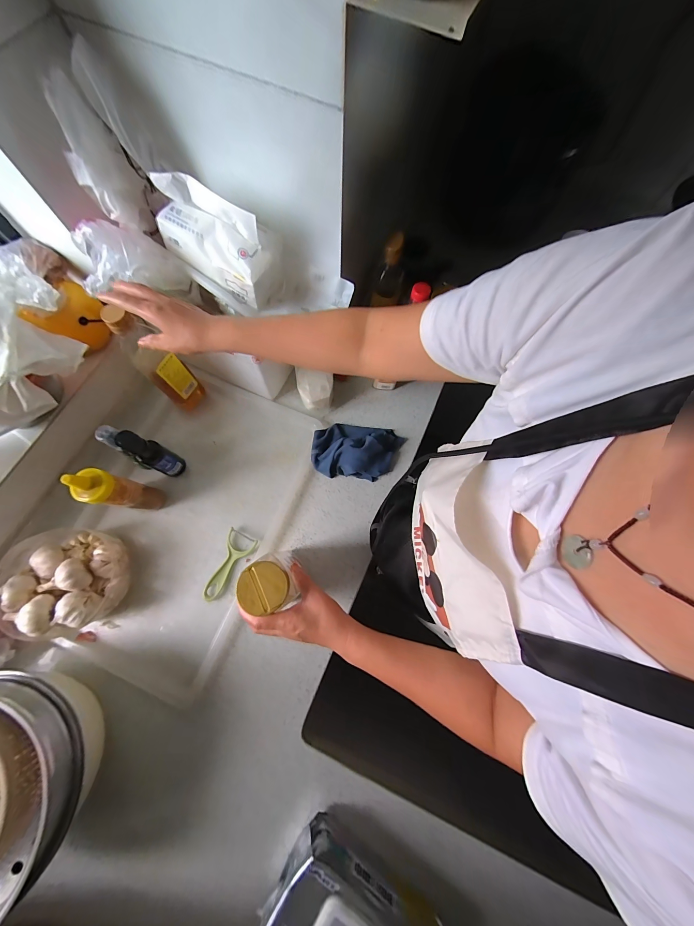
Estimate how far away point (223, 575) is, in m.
0.552
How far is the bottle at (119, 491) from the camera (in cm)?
50.8
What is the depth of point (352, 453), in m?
0.572
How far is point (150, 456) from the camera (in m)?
0.518
